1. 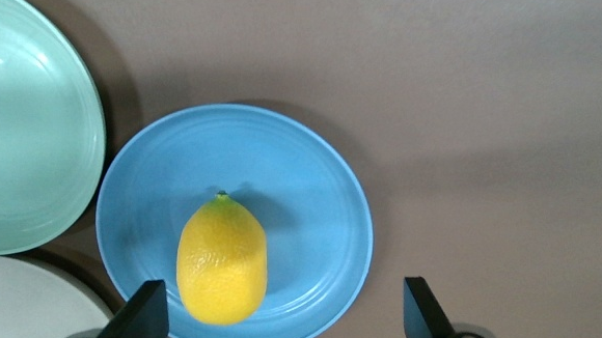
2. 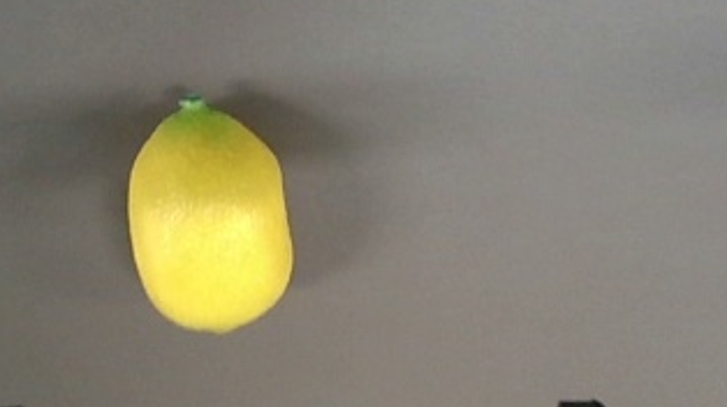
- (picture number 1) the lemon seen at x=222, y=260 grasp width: 0.06m
